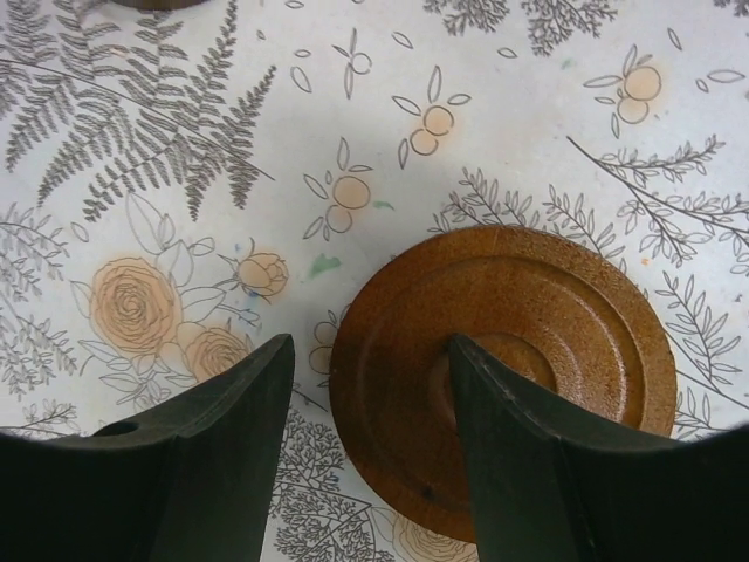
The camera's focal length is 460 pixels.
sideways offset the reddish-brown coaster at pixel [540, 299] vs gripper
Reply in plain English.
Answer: Around 53 mm to the right.
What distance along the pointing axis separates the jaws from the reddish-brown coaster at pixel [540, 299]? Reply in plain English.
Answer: It's 9 mm.
